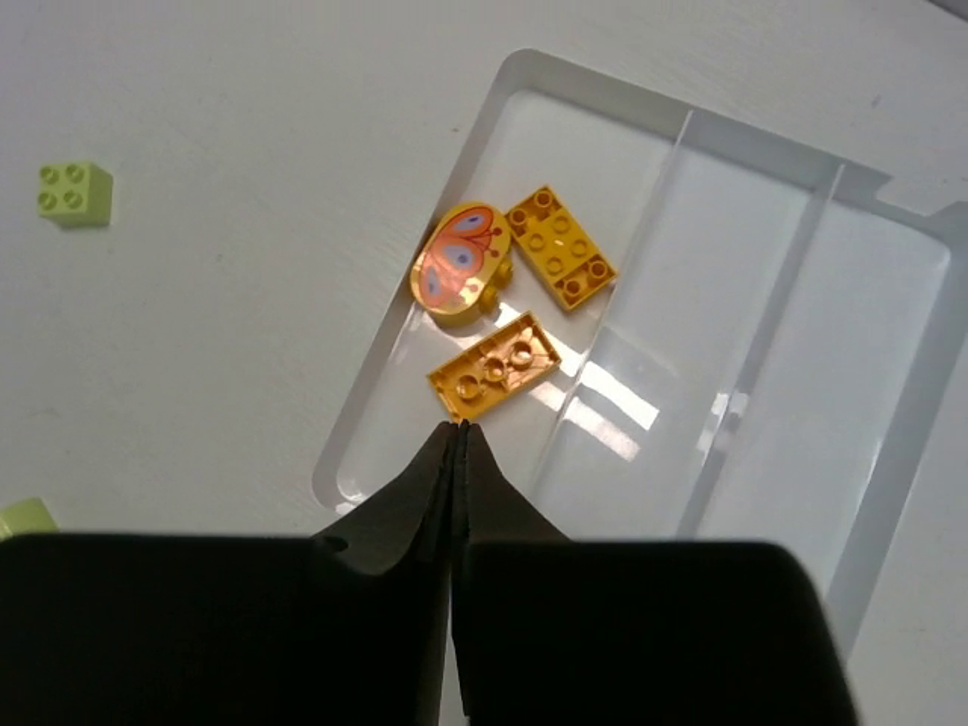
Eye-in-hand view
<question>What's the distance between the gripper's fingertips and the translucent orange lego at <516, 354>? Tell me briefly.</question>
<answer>About 16.5 cm from the translucent orange lego at <516, 354>.</answer>
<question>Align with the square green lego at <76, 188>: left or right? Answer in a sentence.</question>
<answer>That's left.</answer>
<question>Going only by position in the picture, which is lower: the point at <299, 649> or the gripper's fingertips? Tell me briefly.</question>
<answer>The point at <299, 649> is lower in the picture.</answer>
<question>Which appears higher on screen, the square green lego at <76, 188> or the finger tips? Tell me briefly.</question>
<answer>In the 2D image, the square green lego at <76, 188> appears higher than the finger tips.</answer>
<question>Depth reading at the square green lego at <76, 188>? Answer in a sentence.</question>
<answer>I'd say 34.4 cm.</answer>
